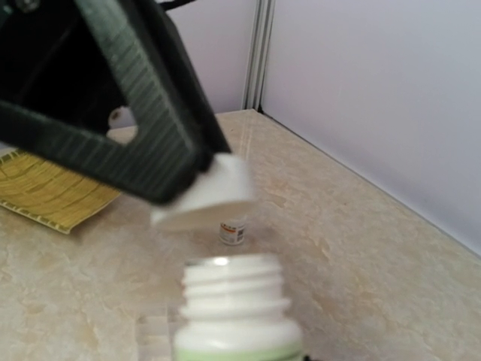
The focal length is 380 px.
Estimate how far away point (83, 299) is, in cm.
38.3
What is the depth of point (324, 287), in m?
0.44
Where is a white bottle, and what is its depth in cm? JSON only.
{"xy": [234, 300], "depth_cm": 7.5}
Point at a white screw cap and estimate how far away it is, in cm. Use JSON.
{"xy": [207, 197], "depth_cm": 8.0}
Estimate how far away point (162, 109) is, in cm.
7.8
